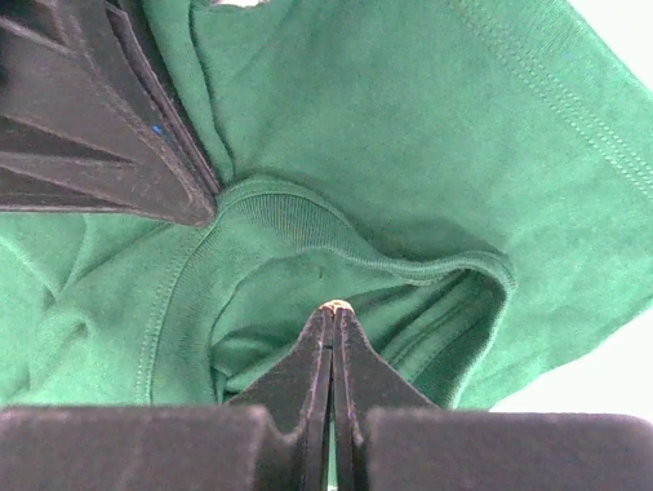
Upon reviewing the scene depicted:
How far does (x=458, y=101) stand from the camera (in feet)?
0.569

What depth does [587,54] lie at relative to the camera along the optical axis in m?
0.164

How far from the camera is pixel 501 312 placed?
0.543ft

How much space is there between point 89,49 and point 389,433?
0.371ft

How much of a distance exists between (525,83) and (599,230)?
0.212ft

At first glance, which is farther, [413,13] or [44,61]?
[413,13]

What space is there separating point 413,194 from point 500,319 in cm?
5.5

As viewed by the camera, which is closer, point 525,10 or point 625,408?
point 525,10

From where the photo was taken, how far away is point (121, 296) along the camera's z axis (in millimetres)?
178

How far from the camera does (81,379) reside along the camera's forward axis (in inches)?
6.87

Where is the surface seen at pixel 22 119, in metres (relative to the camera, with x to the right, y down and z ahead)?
(-0.081, -0.033, 0.136)

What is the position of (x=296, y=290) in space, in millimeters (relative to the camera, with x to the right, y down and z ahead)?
(-12, 17, 194)

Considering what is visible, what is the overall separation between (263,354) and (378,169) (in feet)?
0.276

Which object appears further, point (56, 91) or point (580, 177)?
point (580, 177)

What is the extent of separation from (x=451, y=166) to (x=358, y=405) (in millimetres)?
124

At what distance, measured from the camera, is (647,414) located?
0.749 ft

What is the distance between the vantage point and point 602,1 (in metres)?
0.157

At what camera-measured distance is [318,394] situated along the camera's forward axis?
0.085 m

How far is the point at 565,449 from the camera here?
32mm

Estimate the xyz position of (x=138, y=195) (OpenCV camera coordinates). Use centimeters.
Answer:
(-6.1, -1.6, 16.7)

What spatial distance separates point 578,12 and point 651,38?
2.6cm

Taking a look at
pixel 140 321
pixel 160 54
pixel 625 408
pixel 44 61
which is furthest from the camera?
pixel 625 408

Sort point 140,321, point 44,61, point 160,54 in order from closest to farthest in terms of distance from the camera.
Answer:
1. point 44,61
2. point 160,54
3. point 140,321
